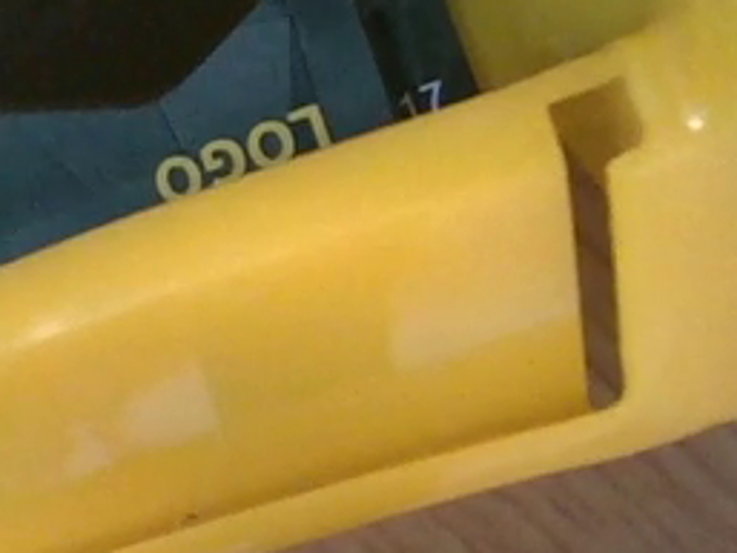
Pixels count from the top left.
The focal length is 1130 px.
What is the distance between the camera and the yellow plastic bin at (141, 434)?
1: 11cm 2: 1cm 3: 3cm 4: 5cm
4
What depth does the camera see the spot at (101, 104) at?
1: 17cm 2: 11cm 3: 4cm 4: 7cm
4
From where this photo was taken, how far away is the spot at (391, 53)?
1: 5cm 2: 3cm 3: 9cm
3
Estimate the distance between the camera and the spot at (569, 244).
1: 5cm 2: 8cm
1
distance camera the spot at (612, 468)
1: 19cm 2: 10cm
2
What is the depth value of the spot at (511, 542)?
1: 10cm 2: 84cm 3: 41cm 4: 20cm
1
